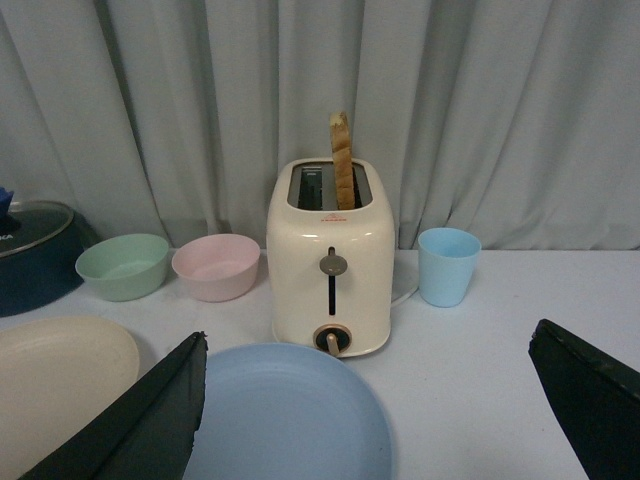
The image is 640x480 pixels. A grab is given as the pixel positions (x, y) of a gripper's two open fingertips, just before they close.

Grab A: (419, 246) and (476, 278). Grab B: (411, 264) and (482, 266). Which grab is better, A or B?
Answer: B

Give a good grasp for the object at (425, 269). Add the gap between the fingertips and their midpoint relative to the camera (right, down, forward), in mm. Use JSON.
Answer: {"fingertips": [[410, 253], [482, 267]], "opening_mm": 90, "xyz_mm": [159, 20, 507]}

